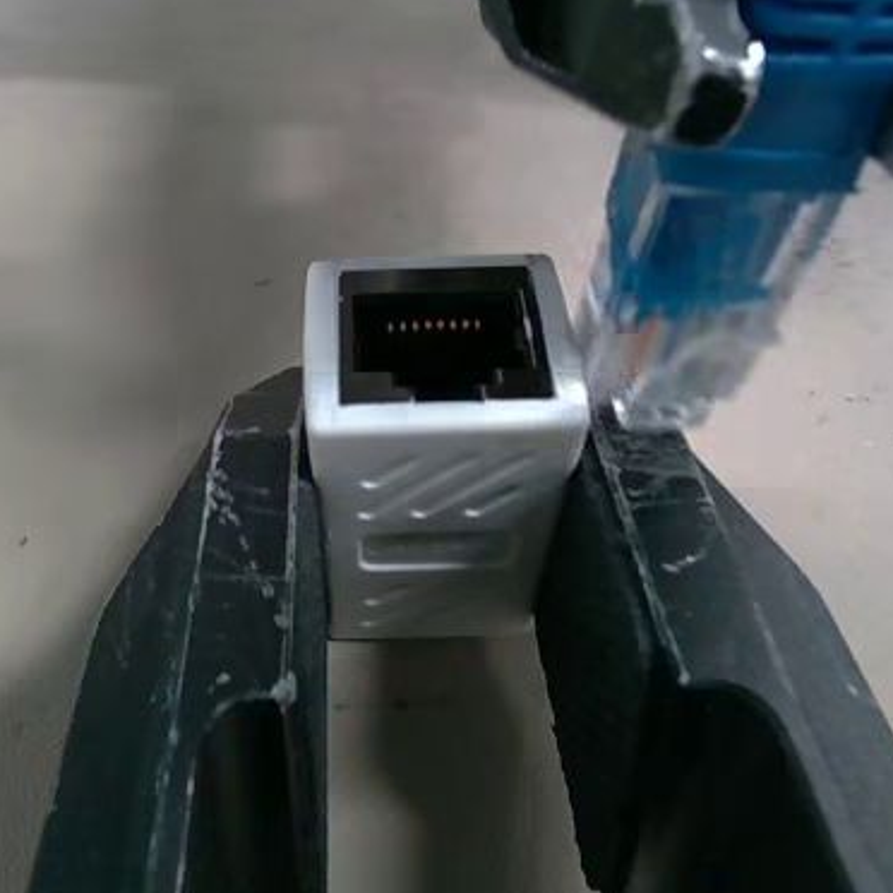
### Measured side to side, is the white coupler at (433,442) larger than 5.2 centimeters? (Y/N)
N

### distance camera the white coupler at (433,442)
7.3 centimeters

